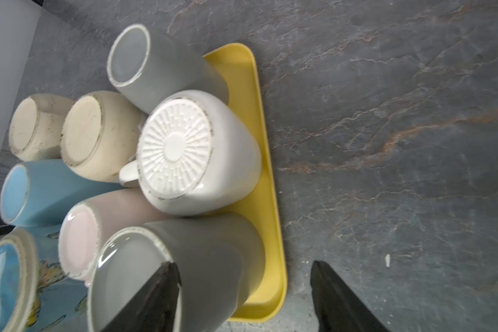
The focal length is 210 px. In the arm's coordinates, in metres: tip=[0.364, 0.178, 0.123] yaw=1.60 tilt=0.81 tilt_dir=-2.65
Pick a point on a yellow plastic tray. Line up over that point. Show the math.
Yellow plastic tray: pixel (231, 59)
Where the gripper would land: (294, 238)
Offset right in the image ≈ -0.061 m
Offset up in the image ≈ 0.185 m
Image right, in the arm's axes = (cos(yaw), sin(yaw)) = (cos(1.60), sin(1.60)) = (-0.029, 1.000)
Image up, in the arm's axes = (-sin(yaw), cos(yaw)) = (-1.000, -0.029)
Move = offset right * image right + offset up * image up = -0.061 * (-0.029, 1.000) + 0.185 * (-1.000, -0.029) = (-0.183, -0.066) m
New position = tip + move = (0.364, 0.178) + (-0.183, -0.066) = (0.181, 0.112) m
Distance to move = sqrt((-0.183)^2 + (-0.066)^2) = 0.195 m
Lined up before moving (within 0.02 m)? 0.195 >= 0.02, so no
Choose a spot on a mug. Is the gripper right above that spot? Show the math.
Mug: pixel (154, 66)
Where the gripper would land: (294, 238)
Offset right in the image ≈ -0.083 m
Offset up in the image ≈ 0.129 m
Image right, in the arm's axes = (cos(yaw), sin(yaw)) = (cos(1.60), sin(1.60)) = (-0.029, 1.000)
Image up, in the arm's axes = (-sin(yaw), cos(yaw)) = (-1.000, -0.029)
Move = offset right * image right + offset up * image up = -0.083 * (-0.029, 1.000) + 0.129 * (-1.000, -0.029) = (-0.127, -0.087) m
New position = tip + move = (0.364, 0.178) + (-0.127, -0.087) = (0.237, 0.091) m
Distance to move = sqrt((-0.127)^2 + (-0.087)^2) = 0.154 m
Lined up (within 0.02 m)? 0.154 >= 0.02, so no
